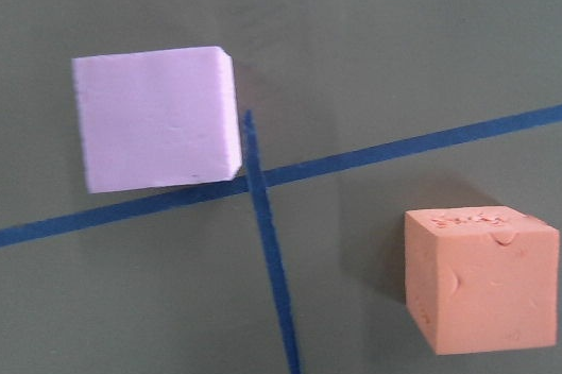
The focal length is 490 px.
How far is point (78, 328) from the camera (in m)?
0.284
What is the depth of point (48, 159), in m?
0.272
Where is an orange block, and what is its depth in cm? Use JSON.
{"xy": [480, 261], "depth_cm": 23.8}
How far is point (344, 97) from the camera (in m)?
0.282
